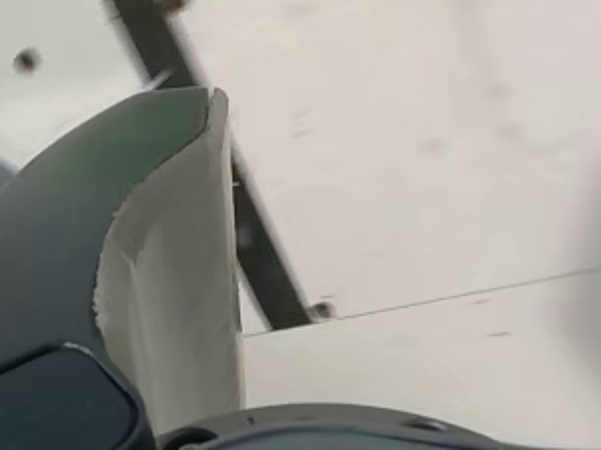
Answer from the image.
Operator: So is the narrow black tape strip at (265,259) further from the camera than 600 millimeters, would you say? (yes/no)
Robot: No
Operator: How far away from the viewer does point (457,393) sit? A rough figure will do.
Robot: 33 centimeters
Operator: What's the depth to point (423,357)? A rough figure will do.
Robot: 32 centimeters
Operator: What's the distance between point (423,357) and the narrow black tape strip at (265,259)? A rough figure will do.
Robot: 8 centimeters
